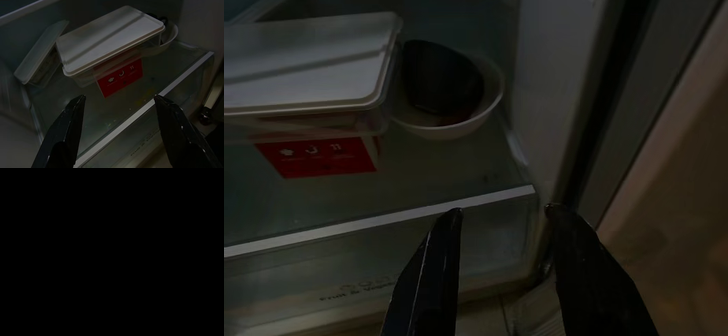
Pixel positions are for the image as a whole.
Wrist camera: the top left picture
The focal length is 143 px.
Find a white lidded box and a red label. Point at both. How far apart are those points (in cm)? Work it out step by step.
White lidded box: at (108, 34), depth ≈ 28.6 cm
Red label: at (121, 77), depth ≈ 31.2 cm
Offset in the image plane ≈ 8.8 cm
Depth offset = 31.2 - 28.6 = 2.6 cm
Distance = √(offset in the image plane² + depth offset²) = √(8.8² + 2.6²) = 9.2 cm
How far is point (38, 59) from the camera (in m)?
0.355
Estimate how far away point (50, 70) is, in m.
0.388
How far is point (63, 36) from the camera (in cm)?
32.9
